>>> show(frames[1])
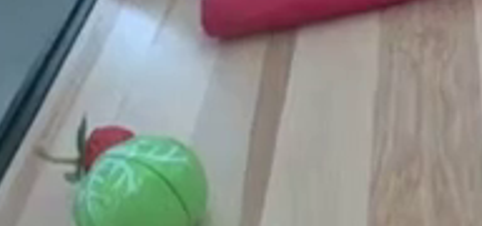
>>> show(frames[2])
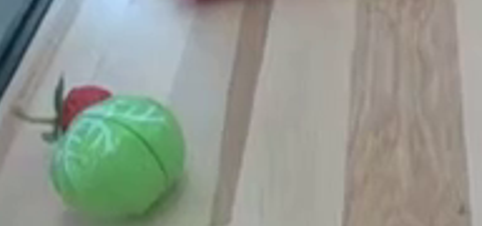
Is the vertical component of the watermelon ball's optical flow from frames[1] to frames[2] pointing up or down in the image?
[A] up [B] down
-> [A]
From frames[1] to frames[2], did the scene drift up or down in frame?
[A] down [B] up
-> [B]
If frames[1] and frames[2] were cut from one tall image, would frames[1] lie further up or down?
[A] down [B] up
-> [B]
